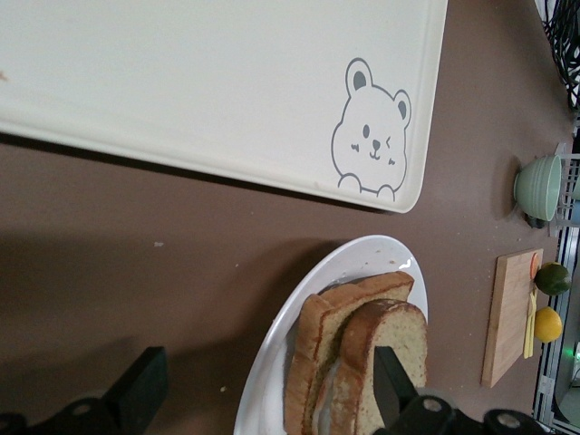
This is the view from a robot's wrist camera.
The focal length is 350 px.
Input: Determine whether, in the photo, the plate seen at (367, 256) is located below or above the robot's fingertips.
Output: above
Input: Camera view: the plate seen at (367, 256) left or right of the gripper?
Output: right
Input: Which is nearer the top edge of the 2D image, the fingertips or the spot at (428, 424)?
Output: the fingertips
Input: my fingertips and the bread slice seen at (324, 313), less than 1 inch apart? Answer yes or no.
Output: no
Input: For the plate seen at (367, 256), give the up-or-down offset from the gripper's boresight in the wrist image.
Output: up: 1.1 inches
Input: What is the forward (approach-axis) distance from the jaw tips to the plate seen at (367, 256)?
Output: about 3.7 inches
